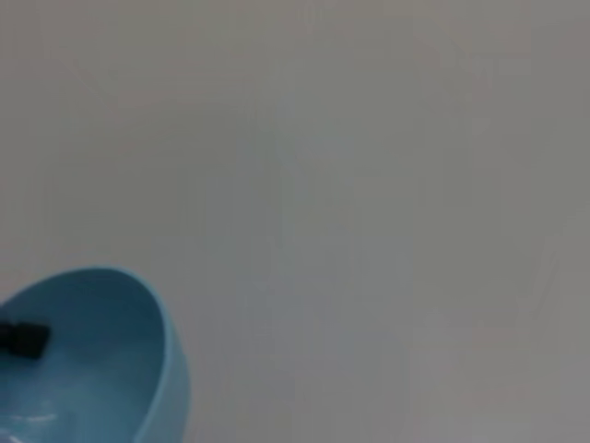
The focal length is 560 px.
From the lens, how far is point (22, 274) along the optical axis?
49.5 centimetres

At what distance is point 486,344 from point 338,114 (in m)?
0.22

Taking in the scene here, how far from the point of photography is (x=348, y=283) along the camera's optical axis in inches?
17.80

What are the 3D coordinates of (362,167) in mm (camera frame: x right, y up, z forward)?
(48, 43, 434)

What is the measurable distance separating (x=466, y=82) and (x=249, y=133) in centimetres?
16.8

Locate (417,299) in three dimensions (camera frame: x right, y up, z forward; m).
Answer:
(0.093, -0.062, 0.449)

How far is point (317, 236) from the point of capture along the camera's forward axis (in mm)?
448

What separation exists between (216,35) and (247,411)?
310 millimetres

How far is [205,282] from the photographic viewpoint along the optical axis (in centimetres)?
46.7

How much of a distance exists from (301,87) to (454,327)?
8.88 inches

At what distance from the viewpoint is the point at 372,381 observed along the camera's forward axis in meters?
0.47

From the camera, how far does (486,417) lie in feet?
1.51

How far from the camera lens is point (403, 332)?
1.494ft

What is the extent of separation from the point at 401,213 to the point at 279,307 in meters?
0.13

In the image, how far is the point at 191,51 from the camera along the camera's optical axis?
1.444 ft

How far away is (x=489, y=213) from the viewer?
42.9 cm

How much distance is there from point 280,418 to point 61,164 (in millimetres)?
284

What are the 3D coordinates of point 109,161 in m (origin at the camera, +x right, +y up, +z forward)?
(-0.160, 0.051, 0.469)
